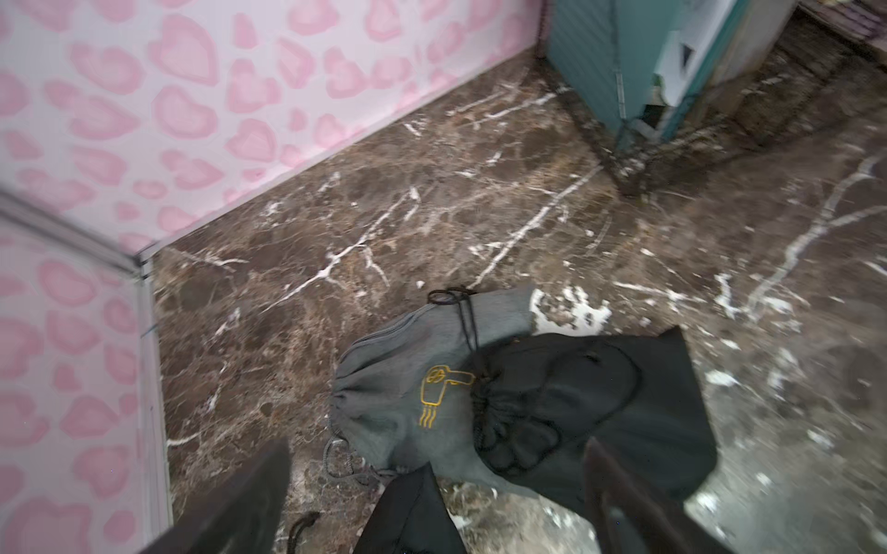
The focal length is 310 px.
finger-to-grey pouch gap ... 228 millimeters
